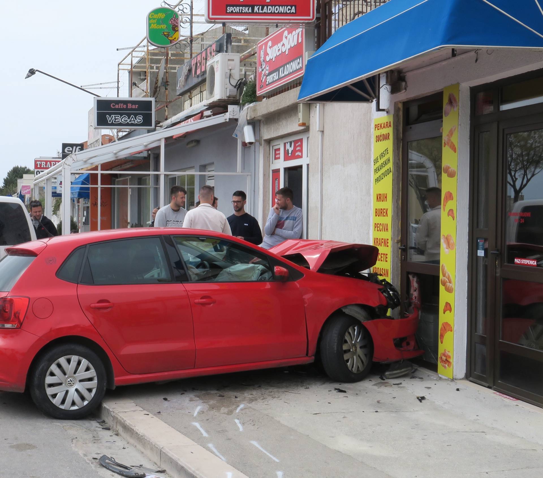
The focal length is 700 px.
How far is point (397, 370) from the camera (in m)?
7.164
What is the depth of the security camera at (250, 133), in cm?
1290.6
